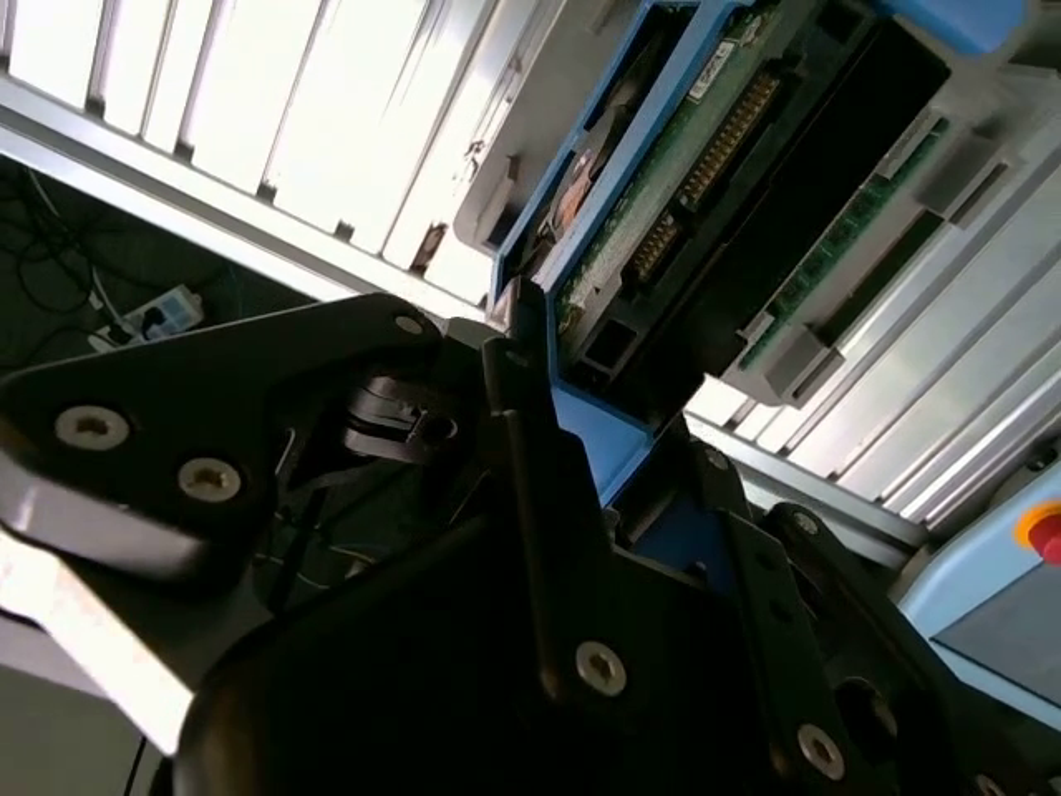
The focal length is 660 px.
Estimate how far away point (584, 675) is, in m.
0.064
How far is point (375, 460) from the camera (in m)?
0.107
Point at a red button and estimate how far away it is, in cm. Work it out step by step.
Location: (1045, 534)
Endpoints: (1044, 518), (1044, 561)
Apparent size = 561 − 518 = 43 px
Real size ≈ 2.4 cm
Depth = focal length × real size / apparent size = 660 × 2.4 / 43 = 36.8 cm
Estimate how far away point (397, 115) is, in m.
0.297
